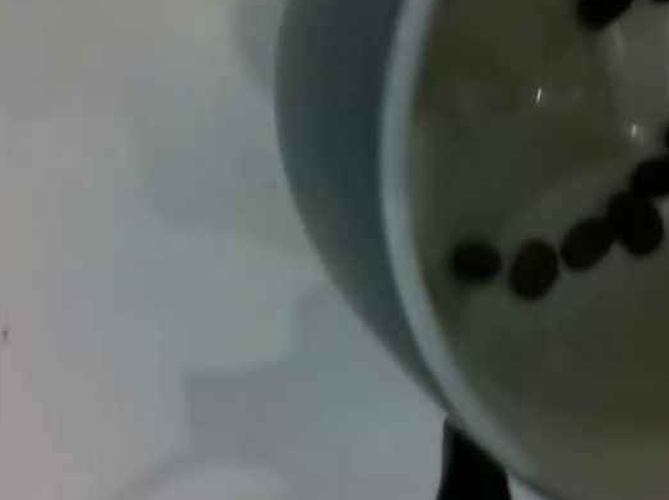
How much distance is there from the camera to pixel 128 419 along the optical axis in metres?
0.169

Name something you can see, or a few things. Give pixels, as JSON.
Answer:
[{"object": "cup", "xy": [334, 136]}]

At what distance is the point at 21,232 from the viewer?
0.511ft

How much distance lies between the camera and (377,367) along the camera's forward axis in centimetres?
17.1

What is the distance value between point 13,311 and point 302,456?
6.9cm

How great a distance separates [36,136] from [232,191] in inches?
1.51

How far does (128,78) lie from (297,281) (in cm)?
5.3

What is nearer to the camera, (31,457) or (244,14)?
(244,14)

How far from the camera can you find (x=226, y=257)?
16.1 centimetres

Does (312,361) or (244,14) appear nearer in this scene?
(244,14)

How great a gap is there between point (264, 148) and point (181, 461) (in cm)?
7.2

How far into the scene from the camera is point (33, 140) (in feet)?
0.496

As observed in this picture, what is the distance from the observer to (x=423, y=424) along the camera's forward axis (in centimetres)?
17.6

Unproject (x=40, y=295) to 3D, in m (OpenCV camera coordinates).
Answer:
(-0.060, 0.009, 0.159)

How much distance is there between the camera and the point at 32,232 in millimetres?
156

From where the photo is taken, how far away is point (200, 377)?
6.60 inches

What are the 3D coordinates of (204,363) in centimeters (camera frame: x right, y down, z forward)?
(-2.8, 2.4, 16.7)
